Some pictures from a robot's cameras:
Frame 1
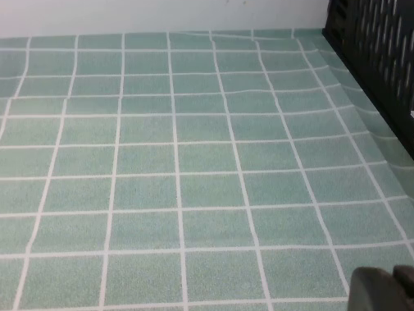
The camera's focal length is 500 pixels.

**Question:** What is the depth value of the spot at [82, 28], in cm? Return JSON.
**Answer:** {"answer_cm": 56.3}

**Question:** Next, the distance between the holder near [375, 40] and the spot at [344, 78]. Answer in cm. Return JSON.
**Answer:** {"answer_cm": 5.4}

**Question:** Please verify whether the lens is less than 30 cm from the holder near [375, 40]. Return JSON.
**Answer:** {"answer": false}

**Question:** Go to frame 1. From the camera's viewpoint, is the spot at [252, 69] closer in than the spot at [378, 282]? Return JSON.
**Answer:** {"answer": false}

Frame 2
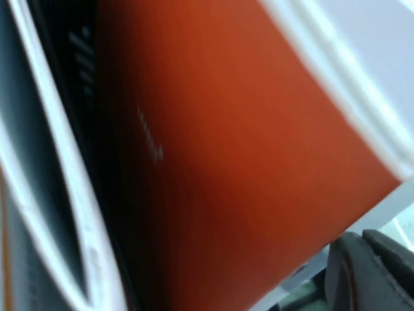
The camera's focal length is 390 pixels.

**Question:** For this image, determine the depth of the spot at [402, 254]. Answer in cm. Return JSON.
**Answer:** {"answer_cm": 9.6}

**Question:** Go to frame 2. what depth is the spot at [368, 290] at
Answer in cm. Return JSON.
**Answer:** {"answer_cm": 8.1}

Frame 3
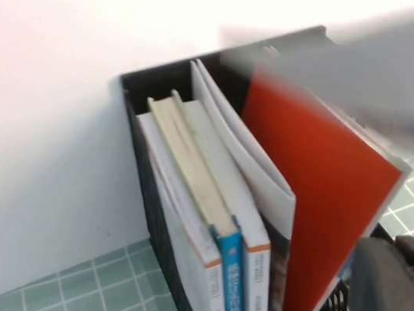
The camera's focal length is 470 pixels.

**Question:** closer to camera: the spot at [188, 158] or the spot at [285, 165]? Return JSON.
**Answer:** {"answer": "spot at [188, 158]"}

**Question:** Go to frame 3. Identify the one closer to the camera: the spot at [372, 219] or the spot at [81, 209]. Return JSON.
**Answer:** {"answer": "spot at [372, 219]"}

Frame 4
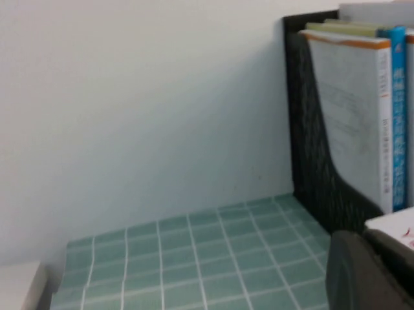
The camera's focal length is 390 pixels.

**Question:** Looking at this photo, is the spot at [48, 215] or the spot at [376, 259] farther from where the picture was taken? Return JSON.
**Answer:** {"answer": "spot at [48, 215]"}

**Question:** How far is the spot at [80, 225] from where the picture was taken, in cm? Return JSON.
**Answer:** {"answer_cm": 61.2}

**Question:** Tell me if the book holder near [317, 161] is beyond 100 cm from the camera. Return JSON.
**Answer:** {"answer": false}

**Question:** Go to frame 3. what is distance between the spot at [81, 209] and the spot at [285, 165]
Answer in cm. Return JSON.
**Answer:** {"answer_cm": 26.6}

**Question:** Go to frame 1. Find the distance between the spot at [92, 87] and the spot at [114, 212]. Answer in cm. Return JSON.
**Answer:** {"answer_cm": 17.8}

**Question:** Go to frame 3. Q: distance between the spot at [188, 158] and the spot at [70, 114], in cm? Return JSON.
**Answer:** {"answer_cm": 15.8}

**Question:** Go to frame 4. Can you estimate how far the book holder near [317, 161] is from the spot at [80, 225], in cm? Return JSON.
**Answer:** {"answer_cm": 36.8}

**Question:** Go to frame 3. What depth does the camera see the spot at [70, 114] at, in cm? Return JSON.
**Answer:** {"answer_cm": 50.5}

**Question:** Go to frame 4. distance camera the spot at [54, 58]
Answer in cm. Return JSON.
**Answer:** {"answer_cm": 51.2}

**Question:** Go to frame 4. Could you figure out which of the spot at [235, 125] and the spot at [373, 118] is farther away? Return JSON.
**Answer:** {"answer": "spot at [235, 125]"}

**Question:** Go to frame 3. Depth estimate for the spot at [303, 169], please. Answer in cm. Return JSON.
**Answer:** {"answer_cm": 50.5}

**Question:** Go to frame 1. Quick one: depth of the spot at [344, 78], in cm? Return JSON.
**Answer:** {"answer_cm": 52.1}

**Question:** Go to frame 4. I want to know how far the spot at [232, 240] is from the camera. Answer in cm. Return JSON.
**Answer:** {"answer_cm": 56.7}

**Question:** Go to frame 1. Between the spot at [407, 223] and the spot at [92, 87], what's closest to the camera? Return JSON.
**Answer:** {"answer": "spot at [407, 223]"}

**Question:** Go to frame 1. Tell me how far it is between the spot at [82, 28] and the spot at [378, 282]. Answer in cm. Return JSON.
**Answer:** {"answer_cm": 52.0}

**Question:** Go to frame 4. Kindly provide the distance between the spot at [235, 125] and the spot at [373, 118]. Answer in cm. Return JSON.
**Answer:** {"answer_cm": 25.3}

